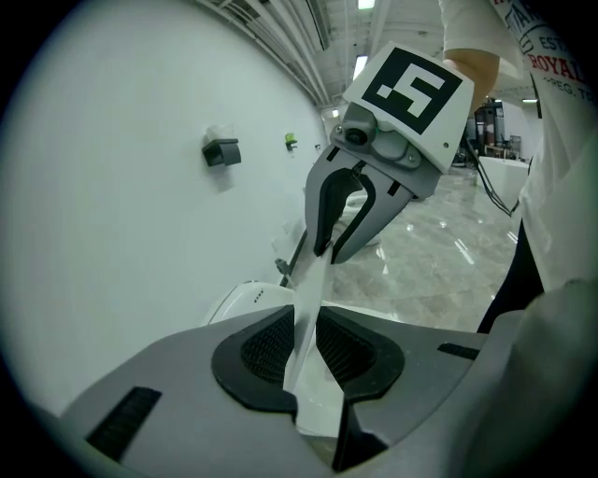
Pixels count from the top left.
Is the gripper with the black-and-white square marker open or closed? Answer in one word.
Closed
Which is further into the scene, the spot at pixel column 252, row 297 or pixel column 193, row 155?
pixel column 193, row 155
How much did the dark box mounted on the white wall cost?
I can't tell its price from the photo.
For the log: distance between pixel column 358, row 274 and the spot at pixel column 252, row 297 in inches? Leave out the unit.
36.0
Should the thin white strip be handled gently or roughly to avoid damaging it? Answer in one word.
Gently
